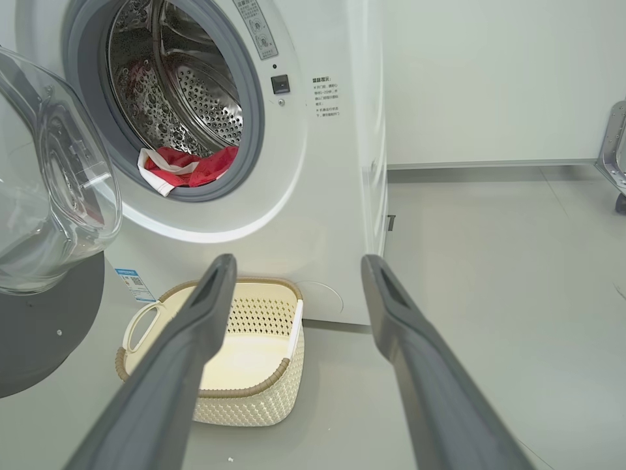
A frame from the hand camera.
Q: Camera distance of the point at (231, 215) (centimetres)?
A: 45.9 cm
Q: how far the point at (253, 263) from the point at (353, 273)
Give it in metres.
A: 0.150 m
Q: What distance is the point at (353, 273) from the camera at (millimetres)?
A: 461 mm
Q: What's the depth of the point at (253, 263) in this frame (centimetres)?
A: 49.1 cm
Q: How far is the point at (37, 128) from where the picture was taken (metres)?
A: 0.287 m
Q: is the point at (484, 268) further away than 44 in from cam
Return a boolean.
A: False
